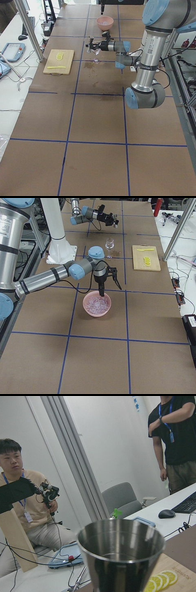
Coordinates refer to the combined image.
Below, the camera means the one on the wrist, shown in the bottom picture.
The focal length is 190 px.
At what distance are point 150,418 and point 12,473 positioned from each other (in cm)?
137.4

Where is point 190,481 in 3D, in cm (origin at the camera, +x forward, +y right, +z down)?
(179.8, 87.9, -11.5)

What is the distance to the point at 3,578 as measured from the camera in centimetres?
120.9

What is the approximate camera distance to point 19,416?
2326 mm

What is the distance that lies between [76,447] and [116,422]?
7.718 ft

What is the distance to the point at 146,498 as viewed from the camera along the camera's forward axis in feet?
7.026

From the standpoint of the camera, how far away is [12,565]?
1.325 m

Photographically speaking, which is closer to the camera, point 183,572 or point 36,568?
point 183,572

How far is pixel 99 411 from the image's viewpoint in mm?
2650

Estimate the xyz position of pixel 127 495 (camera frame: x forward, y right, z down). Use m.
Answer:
(2.194, 0.338, 0.021)

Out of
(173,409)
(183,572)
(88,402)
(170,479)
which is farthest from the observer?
(88,402)

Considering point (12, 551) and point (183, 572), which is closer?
point (183, 572)

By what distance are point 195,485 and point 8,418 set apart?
217.9cm

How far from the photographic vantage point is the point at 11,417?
2.299m

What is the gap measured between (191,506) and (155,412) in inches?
41.90

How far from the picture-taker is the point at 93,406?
8.586 ft

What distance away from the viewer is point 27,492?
1157mm
